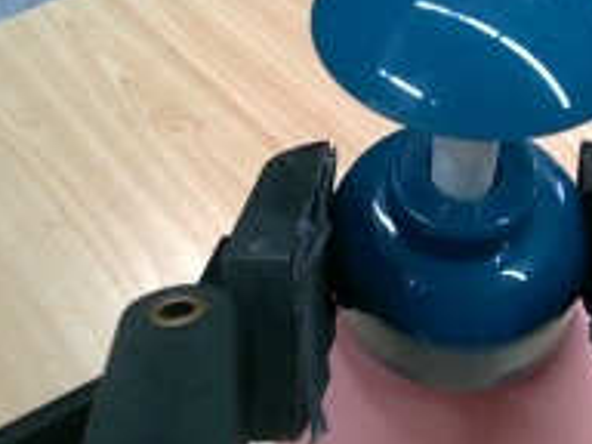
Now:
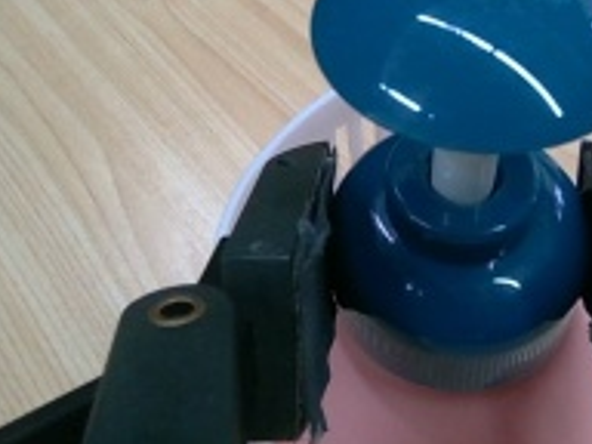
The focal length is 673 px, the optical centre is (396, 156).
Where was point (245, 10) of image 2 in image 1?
[260, 143]
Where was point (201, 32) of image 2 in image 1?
[226, 162]
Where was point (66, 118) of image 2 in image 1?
[121, 233]
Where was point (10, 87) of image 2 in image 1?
[76, 206]
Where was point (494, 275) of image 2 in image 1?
moved
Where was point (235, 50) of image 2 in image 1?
[253, 178]
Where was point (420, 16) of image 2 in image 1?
moved
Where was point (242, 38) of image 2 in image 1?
[258, 168]
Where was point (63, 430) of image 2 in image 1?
on the gripper
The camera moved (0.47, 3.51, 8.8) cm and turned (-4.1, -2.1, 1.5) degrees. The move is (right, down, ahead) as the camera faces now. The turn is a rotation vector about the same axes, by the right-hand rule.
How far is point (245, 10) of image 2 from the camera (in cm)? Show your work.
Same point in image 1: (260, 143)
Lens distortion: small
Corrected for the turn = (260, 143) rotated by (4.1, 2.1, -1.5) degrees = (284, 98)
Shift in y = 98 - 10 = 88 px
Pixels from centre = 98 - 156 = -58 px
Depth = (focal length · move down - pixels from centre · move ahead) / shift = (673 · 3.51 - (-58) · 8.8) / 88 = (2362.23 - (-510.4)) / 88 = 2872.63 / 88 = 32.6 cm
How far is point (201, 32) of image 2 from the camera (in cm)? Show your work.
Same point in image 1: (226, 162)
Lens distortion: small
Corrected for the turn = (226, 162) rotated by (4.1, 2.1, -1.5) degrees = (251, 118)
Shift in y = 118 - 32 = 86 px
Pixels from centre = 118 - 156 = -38 px
Depth = (focal length · move down - pixels from centre · move ahead) / shift = (673 · 3.51 - (-38) · 8.8) / 86 = (2362.23 - (-334.4)) / 86 = 2696.63 / 86 = 31.4 cm
